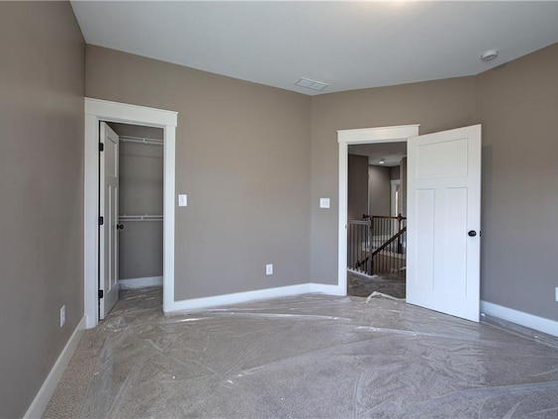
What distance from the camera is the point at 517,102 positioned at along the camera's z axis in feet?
9.18

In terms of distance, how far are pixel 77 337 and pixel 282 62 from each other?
306 cm

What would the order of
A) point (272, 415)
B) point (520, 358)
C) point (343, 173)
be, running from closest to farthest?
1. point (272, 415)
2. point (520, 358)
3. point (343, 173)

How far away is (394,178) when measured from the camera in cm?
1048

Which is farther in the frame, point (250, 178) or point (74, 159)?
point (250, 178)

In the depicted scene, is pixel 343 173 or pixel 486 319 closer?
pixel 486 319

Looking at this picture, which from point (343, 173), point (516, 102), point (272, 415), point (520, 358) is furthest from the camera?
point (343, 173)

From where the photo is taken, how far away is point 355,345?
2339 millimetres

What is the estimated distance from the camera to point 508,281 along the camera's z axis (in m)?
2.88

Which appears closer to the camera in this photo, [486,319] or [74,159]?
[74,159]

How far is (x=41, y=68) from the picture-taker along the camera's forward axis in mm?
1698

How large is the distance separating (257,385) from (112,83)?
2.86 metres

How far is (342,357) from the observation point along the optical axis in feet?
7.10

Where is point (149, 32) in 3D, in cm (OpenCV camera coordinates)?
(-109, -150, 250)

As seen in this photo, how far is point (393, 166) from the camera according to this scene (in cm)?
1039

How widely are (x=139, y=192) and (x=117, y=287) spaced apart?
132cm

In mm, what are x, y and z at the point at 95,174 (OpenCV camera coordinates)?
(-1672, -317, 2717)

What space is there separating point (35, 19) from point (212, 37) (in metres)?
1.28

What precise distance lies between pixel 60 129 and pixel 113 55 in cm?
119

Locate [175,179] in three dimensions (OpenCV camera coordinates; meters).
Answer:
(-1.06, -0.31, 3.06)

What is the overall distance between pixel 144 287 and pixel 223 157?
2128 mm

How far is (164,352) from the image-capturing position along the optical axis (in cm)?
225

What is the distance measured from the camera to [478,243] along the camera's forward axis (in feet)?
9.25
